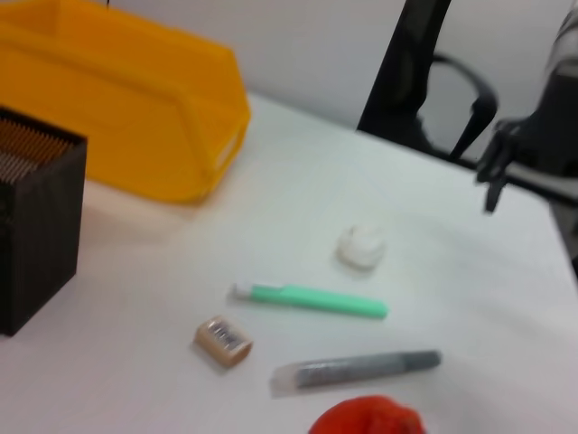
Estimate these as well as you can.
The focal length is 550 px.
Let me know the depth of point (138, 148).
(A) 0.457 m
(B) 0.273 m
A
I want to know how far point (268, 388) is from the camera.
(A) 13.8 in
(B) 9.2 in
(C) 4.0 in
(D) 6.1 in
A
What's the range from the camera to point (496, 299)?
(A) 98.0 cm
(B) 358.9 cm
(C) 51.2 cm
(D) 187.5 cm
C
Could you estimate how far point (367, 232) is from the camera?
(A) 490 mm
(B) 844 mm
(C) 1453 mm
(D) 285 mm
A
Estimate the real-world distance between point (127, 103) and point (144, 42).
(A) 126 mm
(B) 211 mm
A
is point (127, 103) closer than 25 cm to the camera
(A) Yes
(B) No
B
